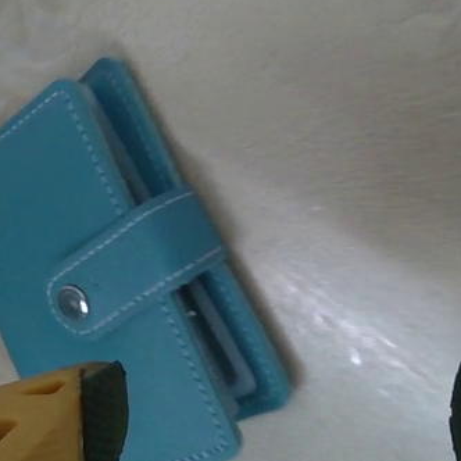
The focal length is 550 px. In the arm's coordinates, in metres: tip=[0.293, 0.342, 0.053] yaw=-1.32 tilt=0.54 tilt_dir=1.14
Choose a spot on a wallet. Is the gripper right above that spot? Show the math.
Wallet: at (95, 252)
Going straight down, the gripper lands at: (362, 309)
Error right in the image ~ -0.064 m
Error up in the image ~ 0.012 m
Image right, in the arm's axes = (cos(yaw), sin(yaw)) = (cos(-1.32), sin(-1.32)) = (0.248, -0.969)
Image up, in the arm's axes = (-sin(yaw), cos(yaw)) = (0.969, 0.248)
Move = error right * image right + error up * image up = -0.064 * (0.248, -0.969) + 0.012 * (0.969, 0.248) = (-0.004, 0.065) m
Target = tip + move = (0.293, 0.342) + (-0.004, 0.065) = (0.289, 0.407) m
Length of the move = sqrt((-0.004)**2 + 0.065**2) = 0.065 m
Lined up (within 0.02 m)? 0.065 >= 0.02, so no
